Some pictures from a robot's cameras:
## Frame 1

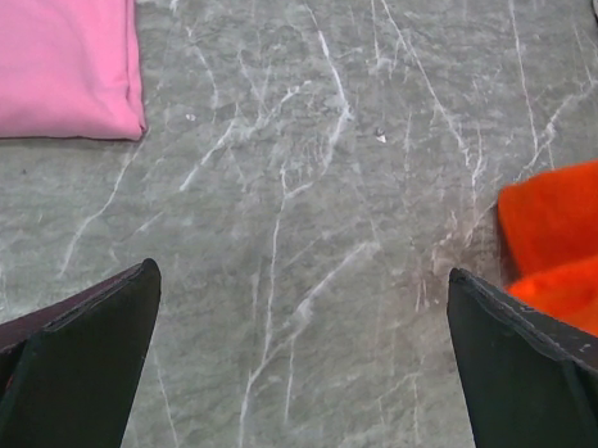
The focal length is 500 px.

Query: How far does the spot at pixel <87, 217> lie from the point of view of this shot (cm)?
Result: 35.5
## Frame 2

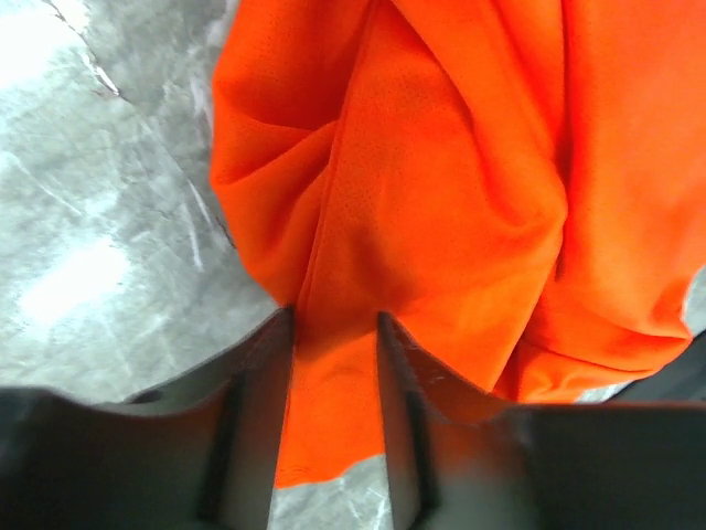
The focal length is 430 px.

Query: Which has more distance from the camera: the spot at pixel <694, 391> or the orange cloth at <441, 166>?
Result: spot at pixel <694, 391>
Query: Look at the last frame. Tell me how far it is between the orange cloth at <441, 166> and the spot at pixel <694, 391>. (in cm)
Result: 35.5
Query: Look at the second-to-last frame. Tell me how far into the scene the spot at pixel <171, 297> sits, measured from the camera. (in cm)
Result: 35.4
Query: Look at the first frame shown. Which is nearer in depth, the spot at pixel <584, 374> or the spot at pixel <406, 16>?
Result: spot at pixel <584, 374>
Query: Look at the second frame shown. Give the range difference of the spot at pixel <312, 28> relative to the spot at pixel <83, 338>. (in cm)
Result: -2.9
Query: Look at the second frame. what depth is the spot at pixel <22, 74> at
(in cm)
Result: 10.7
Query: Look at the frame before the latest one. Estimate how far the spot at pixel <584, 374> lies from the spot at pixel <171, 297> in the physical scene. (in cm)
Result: 31.2
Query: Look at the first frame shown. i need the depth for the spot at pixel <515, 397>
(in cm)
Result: 9.6
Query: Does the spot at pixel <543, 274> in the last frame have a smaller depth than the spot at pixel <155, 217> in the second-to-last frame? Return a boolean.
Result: true
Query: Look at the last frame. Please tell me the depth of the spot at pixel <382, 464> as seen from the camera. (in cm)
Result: 23.9
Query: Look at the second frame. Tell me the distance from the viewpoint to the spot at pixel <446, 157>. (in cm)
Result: 12.2
